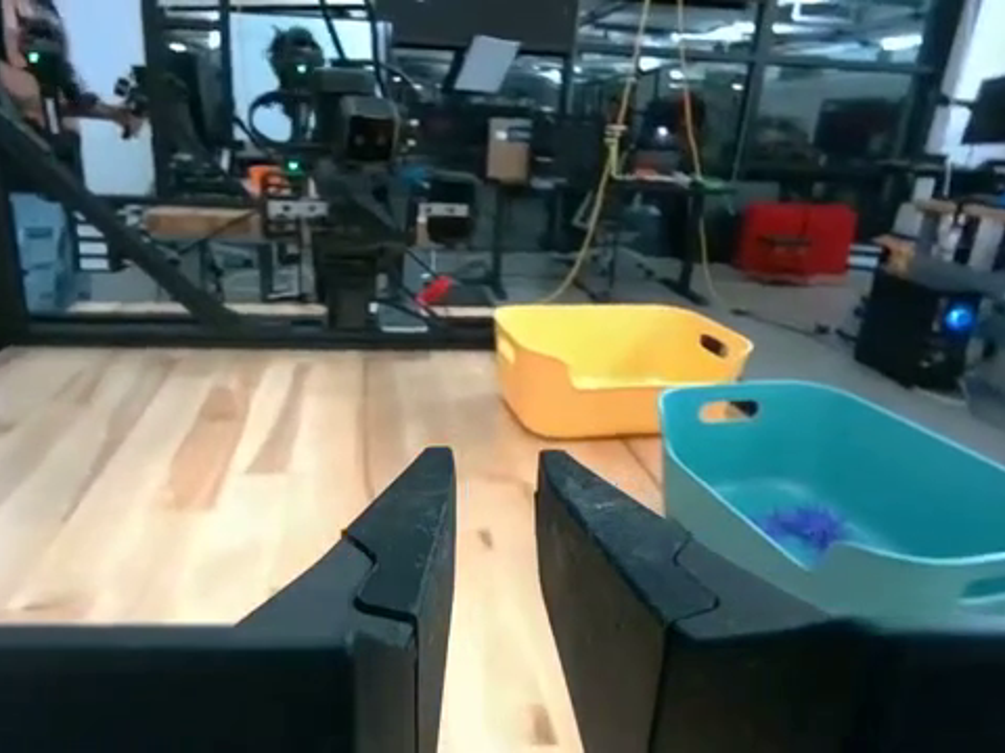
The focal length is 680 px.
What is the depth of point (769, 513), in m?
0.45
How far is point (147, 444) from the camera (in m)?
0.52
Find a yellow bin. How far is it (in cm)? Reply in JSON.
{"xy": [589, 358], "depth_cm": 66.8}
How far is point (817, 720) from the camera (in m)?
0.04
